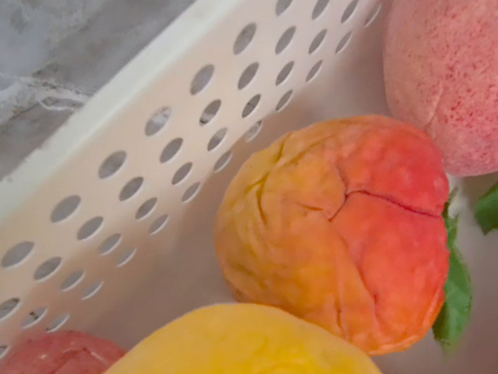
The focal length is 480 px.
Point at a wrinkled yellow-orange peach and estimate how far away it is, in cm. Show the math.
Location: (329, 225)
Edges: (235, 175), (448, 264)
Size in the image = √((448 - 235)² + (264 - 175)²) = 231 px
Real size ≈ 5.8 cm
Distance from the camera = focal length · real size / size in the image = 480 · 5.8 / 231 = 12.1 cm
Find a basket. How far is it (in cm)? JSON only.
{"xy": [108, 190], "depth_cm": 11.4}
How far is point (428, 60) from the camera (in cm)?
12.7
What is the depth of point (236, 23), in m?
0.106
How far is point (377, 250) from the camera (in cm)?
11.5
